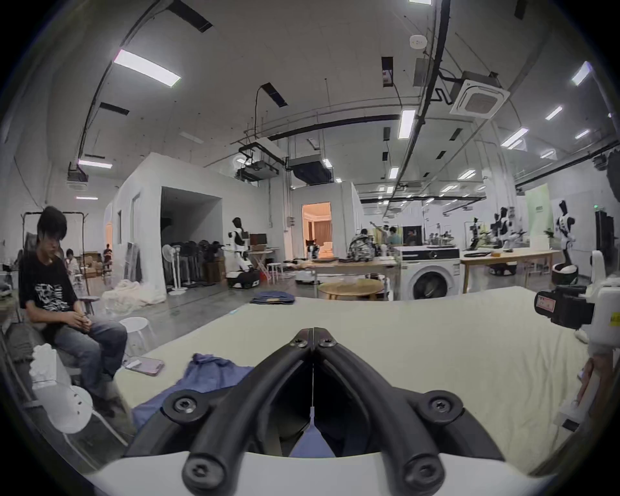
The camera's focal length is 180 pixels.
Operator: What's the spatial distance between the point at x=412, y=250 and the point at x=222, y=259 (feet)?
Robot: about 15.3 feet
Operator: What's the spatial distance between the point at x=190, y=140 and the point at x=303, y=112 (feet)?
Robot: about 15.3 feet
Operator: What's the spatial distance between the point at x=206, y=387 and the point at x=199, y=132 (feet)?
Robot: about 25.7 feet
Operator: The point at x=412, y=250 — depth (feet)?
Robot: about 4.9 feet
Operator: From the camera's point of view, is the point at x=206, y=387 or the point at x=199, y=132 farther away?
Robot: the point at x=199, y=132
